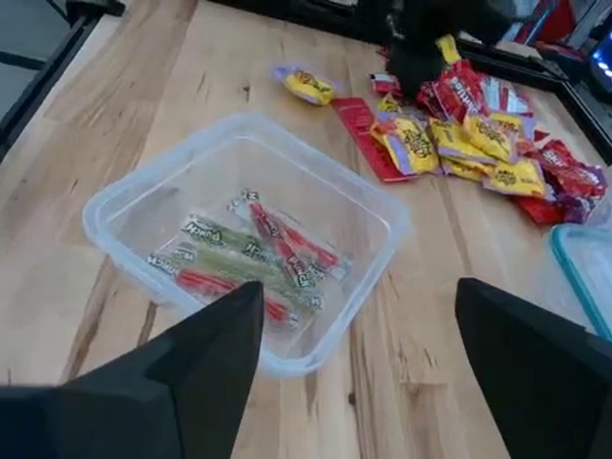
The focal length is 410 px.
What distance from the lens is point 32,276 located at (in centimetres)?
28.5

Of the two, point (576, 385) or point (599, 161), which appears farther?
point (599, 161)

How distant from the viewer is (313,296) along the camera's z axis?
32.8cm

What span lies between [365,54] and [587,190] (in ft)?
1.20

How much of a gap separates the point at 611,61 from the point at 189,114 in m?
4.14

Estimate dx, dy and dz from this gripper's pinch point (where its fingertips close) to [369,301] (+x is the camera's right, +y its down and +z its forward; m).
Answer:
(0.036, 0.040, 0.229)

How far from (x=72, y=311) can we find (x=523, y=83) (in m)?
0.77

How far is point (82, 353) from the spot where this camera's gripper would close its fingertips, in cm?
22.4

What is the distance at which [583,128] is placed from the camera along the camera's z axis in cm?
66.4

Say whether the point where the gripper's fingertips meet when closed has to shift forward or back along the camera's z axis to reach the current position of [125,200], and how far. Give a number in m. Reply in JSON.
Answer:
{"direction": "forward", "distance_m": 0.182}

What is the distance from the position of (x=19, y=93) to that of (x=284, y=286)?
31.8cm

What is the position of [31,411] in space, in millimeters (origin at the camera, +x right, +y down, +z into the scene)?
(-22, 15, 34)

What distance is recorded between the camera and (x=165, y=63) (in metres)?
0.48

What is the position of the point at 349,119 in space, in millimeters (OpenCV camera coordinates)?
(53, -131, 492)

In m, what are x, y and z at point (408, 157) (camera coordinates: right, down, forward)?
(0.113, -0.079, 0.450)

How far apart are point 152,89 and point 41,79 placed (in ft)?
0.33

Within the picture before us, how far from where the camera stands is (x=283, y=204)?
0.39 meters

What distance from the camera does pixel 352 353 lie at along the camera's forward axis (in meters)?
0.30

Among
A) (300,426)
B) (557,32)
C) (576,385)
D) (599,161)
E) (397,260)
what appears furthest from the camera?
(557,32)

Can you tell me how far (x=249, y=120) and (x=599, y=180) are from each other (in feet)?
1.47

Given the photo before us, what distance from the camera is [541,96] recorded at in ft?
2.31

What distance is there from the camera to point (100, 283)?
293 millimetres

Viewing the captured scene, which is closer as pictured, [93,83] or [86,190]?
[86,190]

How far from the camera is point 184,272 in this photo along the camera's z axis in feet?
1.03

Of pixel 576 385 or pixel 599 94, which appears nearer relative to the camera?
pixel 576 385

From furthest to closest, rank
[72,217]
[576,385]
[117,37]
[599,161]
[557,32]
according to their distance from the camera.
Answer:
[557,32] > [599,161] > [117,37] > [72,217] > [576,385]

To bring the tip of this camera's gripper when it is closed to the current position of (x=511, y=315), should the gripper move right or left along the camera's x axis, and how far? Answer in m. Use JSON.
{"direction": "right", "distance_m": 0.024}
